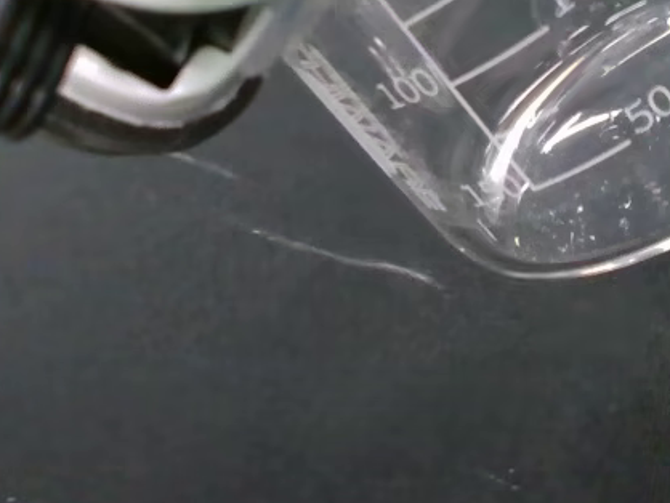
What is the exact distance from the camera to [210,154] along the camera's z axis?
0.907ft

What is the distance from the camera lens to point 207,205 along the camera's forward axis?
0.260 meters

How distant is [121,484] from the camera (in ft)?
0.667

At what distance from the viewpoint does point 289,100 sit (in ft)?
0.916

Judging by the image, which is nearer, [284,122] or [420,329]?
[420,329]

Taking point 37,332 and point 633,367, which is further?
point 37,332

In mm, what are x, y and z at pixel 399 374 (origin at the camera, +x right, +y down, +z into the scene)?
(13, 24, 192)

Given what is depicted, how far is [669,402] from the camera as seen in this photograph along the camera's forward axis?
0.536 ft

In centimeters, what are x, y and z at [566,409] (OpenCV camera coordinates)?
(4.0, 2.7, 17.1)

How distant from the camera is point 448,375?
18.6cm

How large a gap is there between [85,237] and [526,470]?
0.154 metres

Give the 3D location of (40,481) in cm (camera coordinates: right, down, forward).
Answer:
(-6.3, 5.0, 21.4)

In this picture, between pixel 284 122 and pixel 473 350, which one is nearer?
pixel 473 350

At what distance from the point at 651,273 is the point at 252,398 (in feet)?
0.273

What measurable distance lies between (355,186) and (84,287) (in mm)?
77

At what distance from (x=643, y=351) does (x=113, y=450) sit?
0.365ft

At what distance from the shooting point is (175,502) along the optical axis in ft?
0.635

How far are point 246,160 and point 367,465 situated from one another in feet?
0.366

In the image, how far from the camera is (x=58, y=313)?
0.835ft

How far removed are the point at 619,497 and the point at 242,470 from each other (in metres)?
0.073

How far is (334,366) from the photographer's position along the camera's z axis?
200mm
